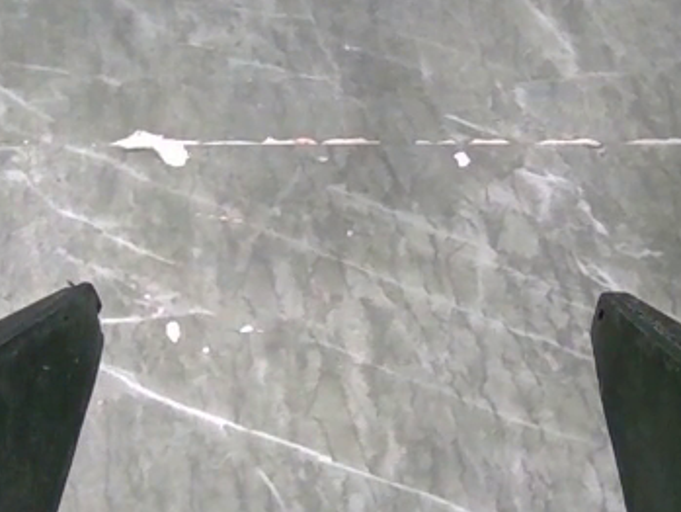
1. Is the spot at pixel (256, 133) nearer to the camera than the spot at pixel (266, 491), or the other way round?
Going with the spot at pixel (266, 491).
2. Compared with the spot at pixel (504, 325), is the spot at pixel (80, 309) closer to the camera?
yes
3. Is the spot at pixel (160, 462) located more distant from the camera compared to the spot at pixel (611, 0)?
no
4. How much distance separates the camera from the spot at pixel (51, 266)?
Roughly 35.2 centimeters from the viewpoint.
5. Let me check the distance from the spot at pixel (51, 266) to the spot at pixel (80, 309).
roughly 21.7 centimeters
